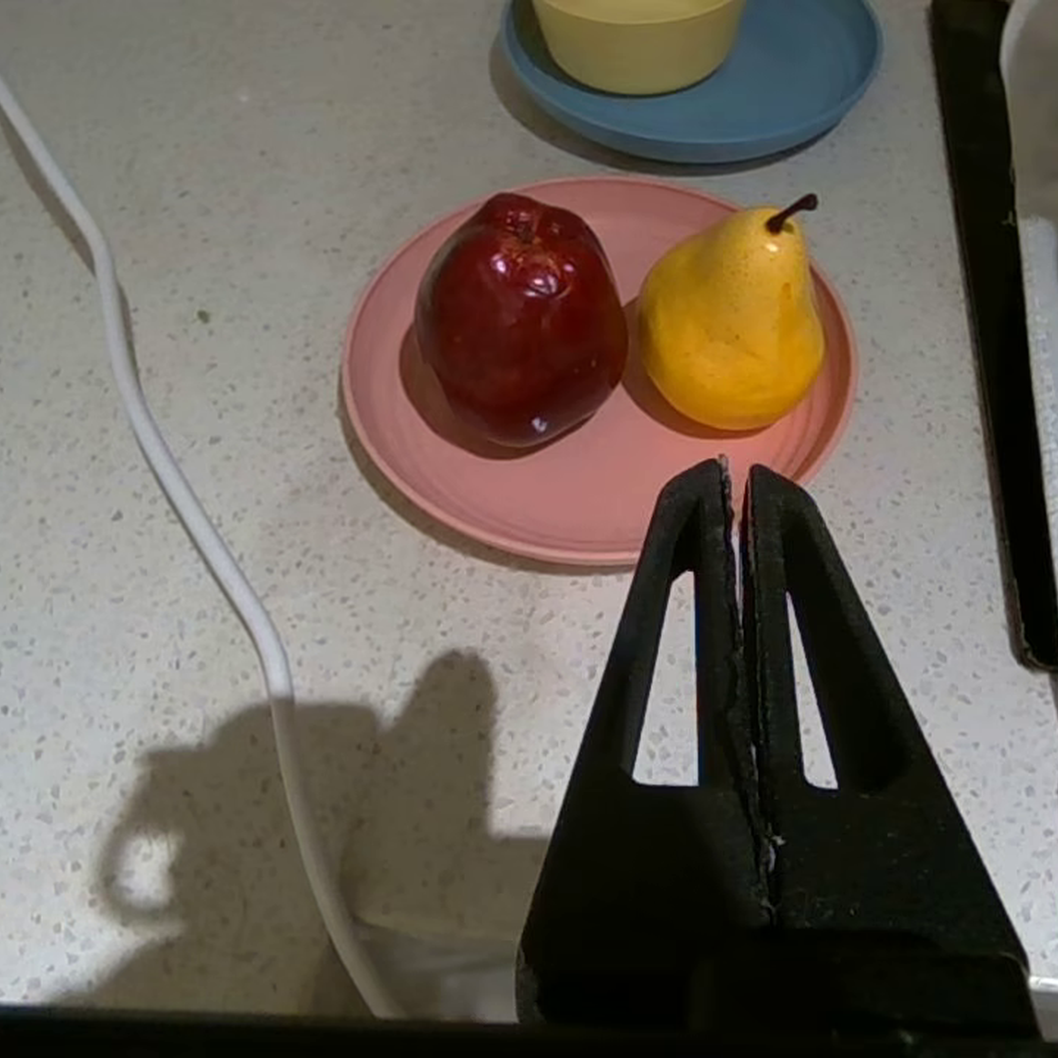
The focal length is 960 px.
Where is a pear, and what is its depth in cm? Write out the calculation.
Pixel: (729, 325)
Edges: (725, 219), (736, 429)
Size in the image = sqrt((736 - 725)**2 + (429 - 219)**2) = 210 px
Physical size ~ 7.4 cm
Distance from the camera = focal length * physical size / size in the image = 960 * 7.4 / 210 = 33.8 cm
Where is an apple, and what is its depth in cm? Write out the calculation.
Pixel: (520, 328)
Edges: (464, 222), (581, 421)
Size in the image = sqrt((581 - 464)**2 + (421 - 222)**2) = 231 px
Physical size ~ 7.6 cm
Distance from the camera = focal length * physical size / size in the image = 960 * 7.6 / 231 = 31.6 cm
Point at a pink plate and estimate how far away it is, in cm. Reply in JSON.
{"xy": [553, 501], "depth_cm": 34.0}
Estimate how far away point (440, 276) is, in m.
0.312
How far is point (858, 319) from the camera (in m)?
0.397
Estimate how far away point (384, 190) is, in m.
0.426
